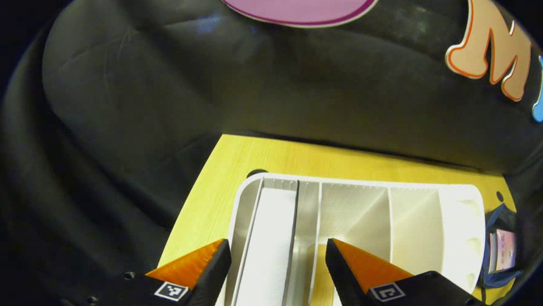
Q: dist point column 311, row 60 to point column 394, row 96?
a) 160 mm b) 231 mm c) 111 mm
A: a
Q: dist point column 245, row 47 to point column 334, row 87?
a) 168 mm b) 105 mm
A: a
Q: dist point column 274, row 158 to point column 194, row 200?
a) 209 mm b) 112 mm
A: a
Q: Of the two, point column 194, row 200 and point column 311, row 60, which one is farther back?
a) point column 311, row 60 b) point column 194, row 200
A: b
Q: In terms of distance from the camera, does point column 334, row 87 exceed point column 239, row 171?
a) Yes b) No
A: b
